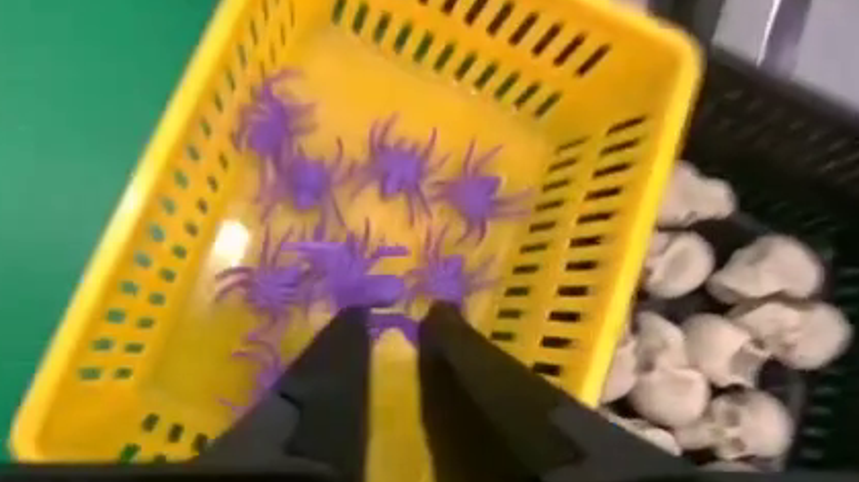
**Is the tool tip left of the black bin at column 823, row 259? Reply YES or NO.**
YES.

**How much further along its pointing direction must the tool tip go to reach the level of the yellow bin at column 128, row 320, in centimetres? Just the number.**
4.2

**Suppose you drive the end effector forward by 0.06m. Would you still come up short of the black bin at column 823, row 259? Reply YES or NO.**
YES.

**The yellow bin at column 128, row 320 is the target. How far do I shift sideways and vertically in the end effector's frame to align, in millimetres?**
left: 60 / down: 22

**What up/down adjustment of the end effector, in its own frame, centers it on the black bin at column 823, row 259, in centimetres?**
down: 3.1

